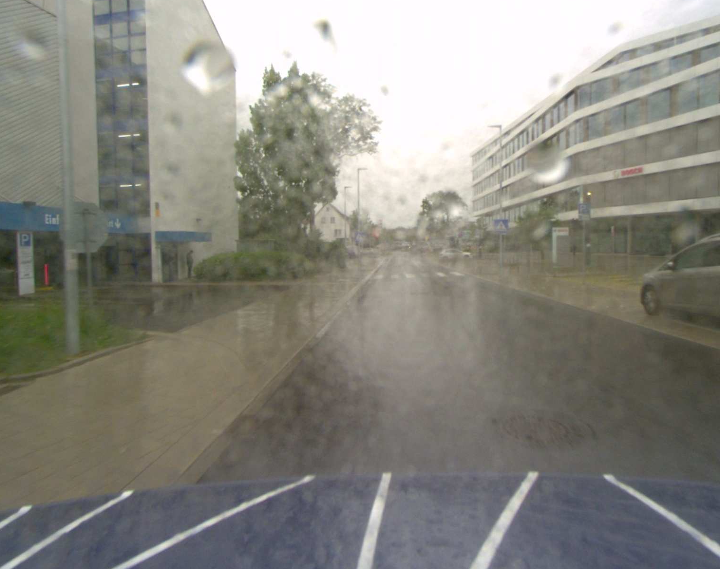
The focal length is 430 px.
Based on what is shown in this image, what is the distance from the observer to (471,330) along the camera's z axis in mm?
8670

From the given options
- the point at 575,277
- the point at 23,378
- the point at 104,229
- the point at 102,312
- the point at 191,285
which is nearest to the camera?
the point at 23,378

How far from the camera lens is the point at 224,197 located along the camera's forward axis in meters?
34.7

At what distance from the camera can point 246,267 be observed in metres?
23.5

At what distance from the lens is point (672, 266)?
8.06m

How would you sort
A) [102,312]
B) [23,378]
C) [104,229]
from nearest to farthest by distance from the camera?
[23,378] → [102,312] → [104,229]

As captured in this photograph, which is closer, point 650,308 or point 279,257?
point 650,308

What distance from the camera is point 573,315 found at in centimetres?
991

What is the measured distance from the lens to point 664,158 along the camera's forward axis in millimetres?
41596

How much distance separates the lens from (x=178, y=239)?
24564mm

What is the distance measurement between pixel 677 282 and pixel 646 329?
1.04 m

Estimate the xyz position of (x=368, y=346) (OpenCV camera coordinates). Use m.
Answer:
(0.17, 1.08, 7.82)

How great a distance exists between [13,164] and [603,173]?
53.9 m

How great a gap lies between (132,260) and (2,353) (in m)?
25.0

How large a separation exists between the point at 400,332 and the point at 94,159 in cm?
2439

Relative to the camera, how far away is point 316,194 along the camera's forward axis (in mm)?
29019

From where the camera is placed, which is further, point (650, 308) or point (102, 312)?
point (650, 308)

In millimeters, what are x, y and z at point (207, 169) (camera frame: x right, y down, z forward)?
(-10872, -8380, 31466)

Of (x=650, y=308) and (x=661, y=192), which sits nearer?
(x=650, y=308)

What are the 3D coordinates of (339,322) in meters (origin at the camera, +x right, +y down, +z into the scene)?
(-0.47, 0.89, 10.72)

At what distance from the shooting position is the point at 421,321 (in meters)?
9.94

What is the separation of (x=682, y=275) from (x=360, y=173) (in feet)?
87.6

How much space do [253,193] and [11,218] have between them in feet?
48.6
